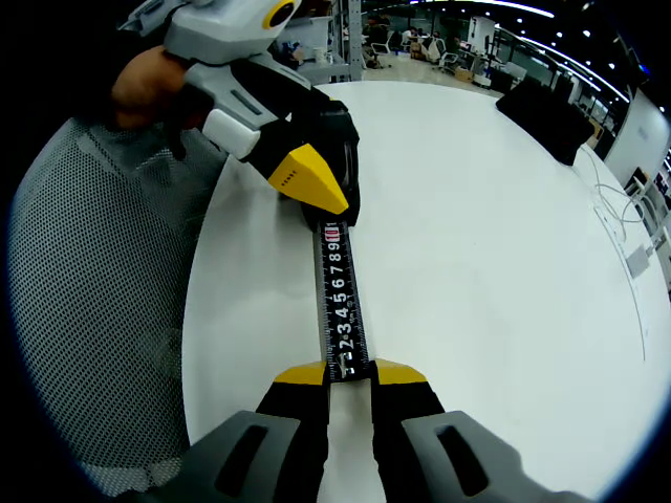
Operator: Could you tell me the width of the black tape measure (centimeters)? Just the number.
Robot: 2.3
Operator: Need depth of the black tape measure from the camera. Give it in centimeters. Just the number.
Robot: 12.1
